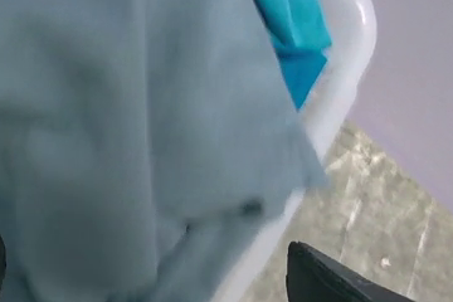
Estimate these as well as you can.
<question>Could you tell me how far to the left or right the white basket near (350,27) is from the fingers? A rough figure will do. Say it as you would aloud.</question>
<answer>Thirteen centimetres to the right</answer>
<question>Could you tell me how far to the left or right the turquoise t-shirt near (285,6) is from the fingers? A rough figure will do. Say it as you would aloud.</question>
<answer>Seven centimetres to the right</answer>
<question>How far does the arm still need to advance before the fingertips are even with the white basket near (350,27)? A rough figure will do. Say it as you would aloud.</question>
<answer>Twenty-one centimetres</answer>
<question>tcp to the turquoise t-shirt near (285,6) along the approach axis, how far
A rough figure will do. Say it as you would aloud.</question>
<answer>Nineteen centimetres</answer>
